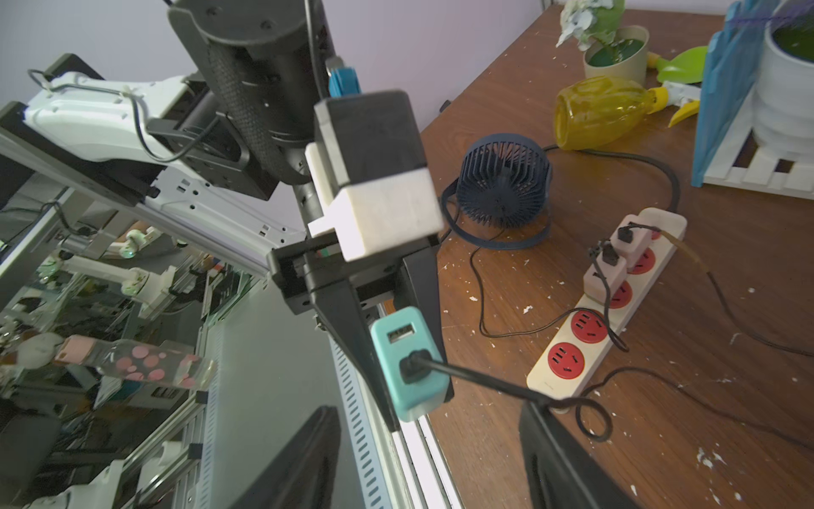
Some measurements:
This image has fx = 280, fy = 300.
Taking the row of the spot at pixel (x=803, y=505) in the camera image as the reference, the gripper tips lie above it.
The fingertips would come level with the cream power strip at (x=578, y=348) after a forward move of 0.17m.
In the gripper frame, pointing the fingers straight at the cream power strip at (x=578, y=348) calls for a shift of 0.17m right and 0.13m down.
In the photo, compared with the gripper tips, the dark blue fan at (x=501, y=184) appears higher.
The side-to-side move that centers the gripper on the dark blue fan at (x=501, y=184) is 0.10m right.
